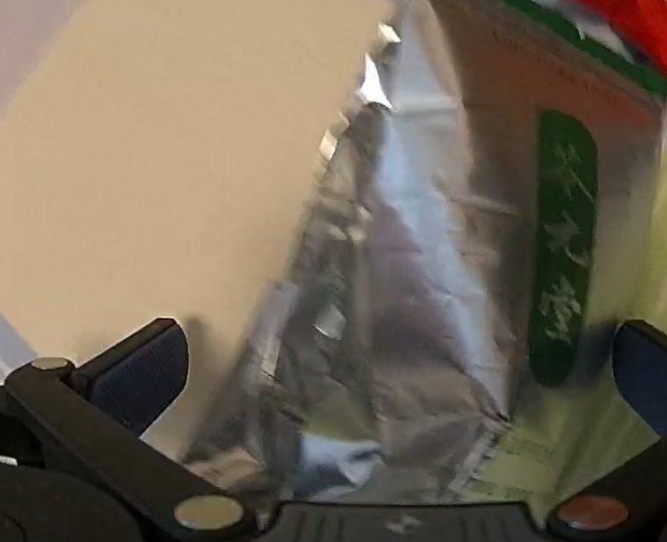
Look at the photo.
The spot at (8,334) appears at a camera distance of 16.3cm.
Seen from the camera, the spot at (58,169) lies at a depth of 17.2cm.
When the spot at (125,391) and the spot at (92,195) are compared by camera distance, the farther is the spot at (92,195).
